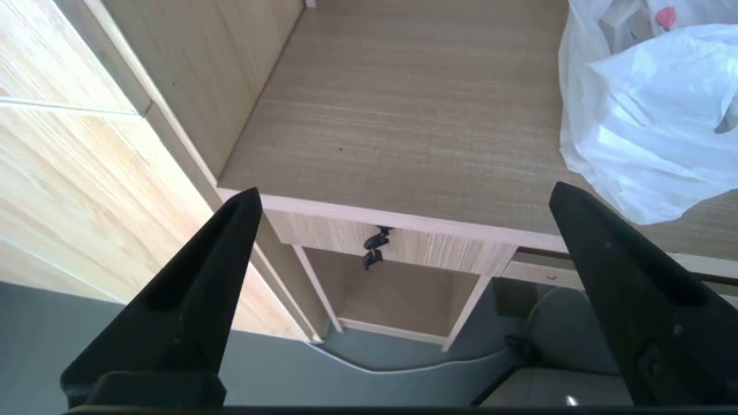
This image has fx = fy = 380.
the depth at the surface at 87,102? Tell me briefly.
288mm, roughly.
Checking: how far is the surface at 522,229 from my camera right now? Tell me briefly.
Depth: 351mm.
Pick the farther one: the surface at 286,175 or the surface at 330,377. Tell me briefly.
The surface at 330,377 is the farther one.
